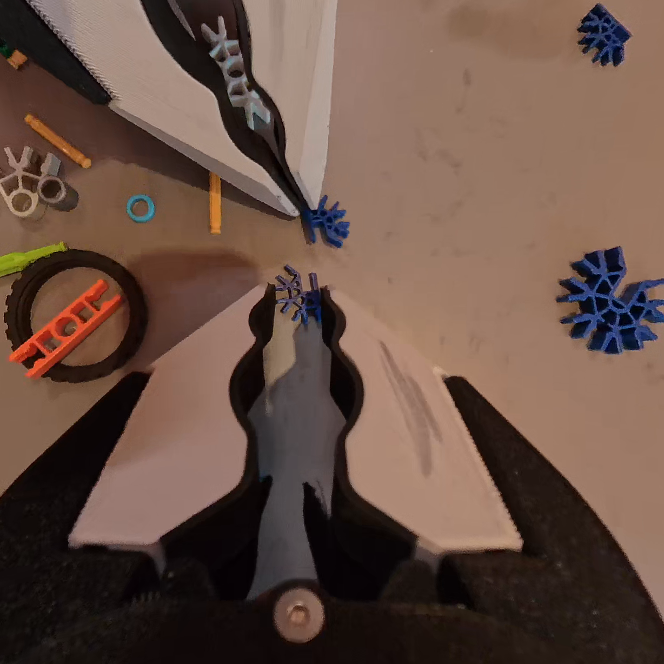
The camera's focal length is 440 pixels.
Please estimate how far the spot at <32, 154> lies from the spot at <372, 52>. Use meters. around 0.125 m
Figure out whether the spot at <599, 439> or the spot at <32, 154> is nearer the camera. the spot at <32, 154>
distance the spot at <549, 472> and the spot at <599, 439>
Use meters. around 0.109 m
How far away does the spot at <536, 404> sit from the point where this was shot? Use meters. around 0.164 m
